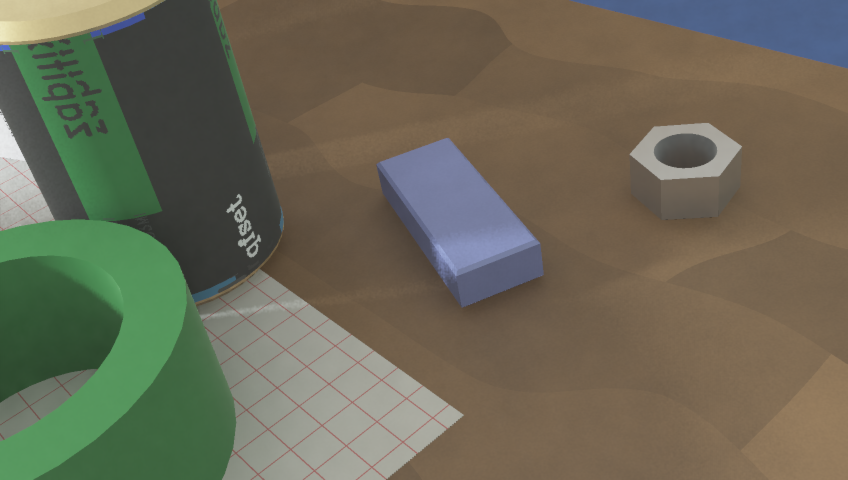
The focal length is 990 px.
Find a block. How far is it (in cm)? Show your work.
Location: (460, 222)
Endpoints: (420, 246), (496, 194)
Span in the image = √((496 − 420)² + (246 − 194)²) = 92 px
True span ≈ 3.1 cm
Depth = focal length × true span ÷ span in the image = 990 × 3.1 ÷ 92 = 33.4 cm
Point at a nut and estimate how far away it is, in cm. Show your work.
Location: (685, 184)
Endpoints: (630, 174), (740, 168)
Span in the image = √((740 − 630)² + (174 − 168)²) = 110 px
True span ≈ 3.6 cm
Depth = focal length × true span ÷ span in the image = 990 × 3.6 ÷ 110 = 32.4 cm
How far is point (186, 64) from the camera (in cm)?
29.2
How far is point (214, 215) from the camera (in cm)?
31.9
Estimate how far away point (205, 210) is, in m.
0.315
